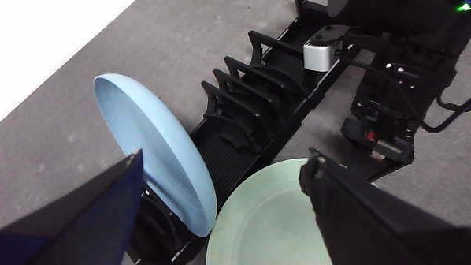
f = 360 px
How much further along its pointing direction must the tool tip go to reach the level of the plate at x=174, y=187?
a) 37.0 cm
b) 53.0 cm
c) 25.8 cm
c) 25.8 cm
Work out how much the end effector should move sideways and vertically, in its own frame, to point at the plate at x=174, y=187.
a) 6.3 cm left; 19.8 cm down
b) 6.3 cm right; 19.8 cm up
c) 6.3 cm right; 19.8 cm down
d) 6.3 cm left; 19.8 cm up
a) 6.3 cm left; 19.8 cm down
